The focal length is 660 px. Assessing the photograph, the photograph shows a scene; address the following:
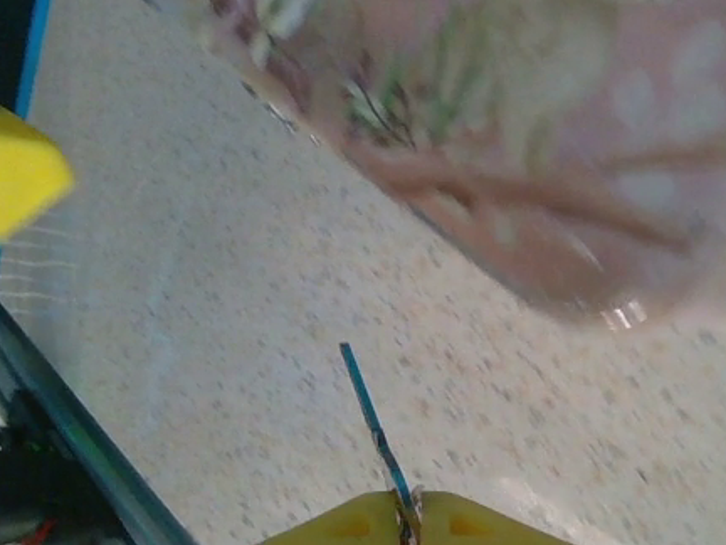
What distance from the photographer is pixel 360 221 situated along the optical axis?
0.263 metres

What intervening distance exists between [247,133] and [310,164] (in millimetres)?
56

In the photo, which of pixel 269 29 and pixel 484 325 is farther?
pixel 484 325

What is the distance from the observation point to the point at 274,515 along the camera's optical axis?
28.4 centimetres

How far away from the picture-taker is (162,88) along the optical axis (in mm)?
407

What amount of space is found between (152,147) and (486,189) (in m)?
0.339

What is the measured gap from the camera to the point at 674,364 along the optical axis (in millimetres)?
167

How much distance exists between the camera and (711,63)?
87mm

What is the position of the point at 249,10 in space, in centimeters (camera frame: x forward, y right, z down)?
(17.6, -3.0, -6.9)

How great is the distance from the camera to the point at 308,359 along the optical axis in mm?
279

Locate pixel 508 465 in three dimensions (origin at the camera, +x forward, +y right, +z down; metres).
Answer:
(0.202, 0.045, 0.060)

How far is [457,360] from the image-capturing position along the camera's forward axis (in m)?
0.220

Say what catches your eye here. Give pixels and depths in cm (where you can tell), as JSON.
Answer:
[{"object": "key", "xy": [373, 419]}, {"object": "tin", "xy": [567, 93], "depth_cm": 10.3}]

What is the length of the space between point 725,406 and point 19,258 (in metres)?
0.577

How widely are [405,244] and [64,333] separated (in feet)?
1.110

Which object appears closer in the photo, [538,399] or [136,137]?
[538,399]

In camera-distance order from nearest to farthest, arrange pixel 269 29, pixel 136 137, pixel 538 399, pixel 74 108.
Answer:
pixel 269 29
pixel 538 399
pixel 136 137
pixel 74 108

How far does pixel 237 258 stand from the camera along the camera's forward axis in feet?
1.071
